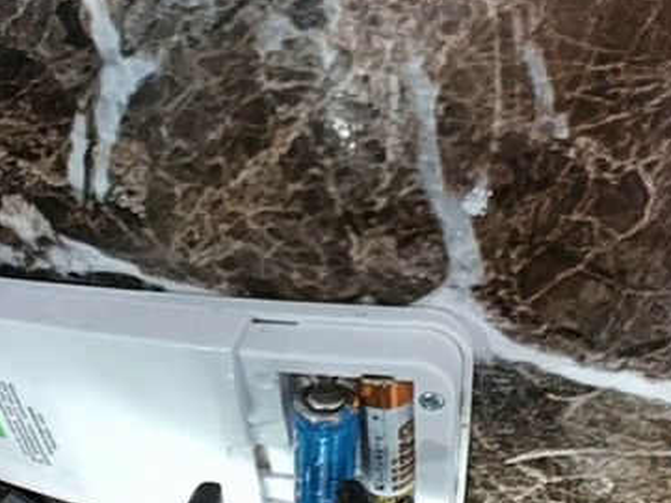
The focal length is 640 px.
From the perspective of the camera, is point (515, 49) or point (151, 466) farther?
point (151, 466)

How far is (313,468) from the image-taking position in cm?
10.3

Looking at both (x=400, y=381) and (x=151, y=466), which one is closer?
(x=400, y=381)

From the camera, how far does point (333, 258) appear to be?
0.336ft

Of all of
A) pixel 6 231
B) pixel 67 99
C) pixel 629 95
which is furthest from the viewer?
pixel 6 231

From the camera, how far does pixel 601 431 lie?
10.8 centimetres

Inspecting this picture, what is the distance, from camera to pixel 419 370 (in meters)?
0.095

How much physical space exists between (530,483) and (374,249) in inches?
2.40

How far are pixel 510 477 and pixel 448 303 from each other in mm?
44

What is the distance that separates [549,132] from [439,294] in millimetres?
32

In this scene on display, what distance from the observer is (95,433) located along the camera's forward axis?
116 mm

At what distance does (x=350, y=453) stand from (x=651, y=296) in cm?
5.5

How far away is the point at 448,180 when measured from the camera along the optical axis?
0.091 metres

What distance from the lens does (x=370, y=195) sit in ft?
0.312

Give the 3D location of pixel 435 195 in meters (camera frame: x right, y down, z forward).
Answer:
(0.015, -0.008, 0.093)

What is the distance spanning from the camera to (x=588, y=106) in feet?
0.263

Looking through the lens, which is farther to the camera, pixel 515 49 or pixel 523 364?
pixel 523 364

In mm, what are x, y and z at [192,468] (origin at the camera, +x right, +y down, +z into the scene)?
(-26, 42, 115)

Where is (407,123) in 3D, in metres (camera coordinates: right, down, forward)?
(0.010, -0.018, 0.088)

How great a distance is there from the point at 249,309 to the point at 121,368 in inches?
0.99

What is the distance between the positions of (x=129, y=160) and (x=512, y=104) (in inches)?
2.45

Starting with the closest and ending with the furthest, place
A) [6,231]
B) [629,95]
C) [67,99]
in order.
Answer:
1. [629,95]
2. [67,99]
3. [6,231]

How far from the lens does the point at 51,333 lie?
0.347 feet
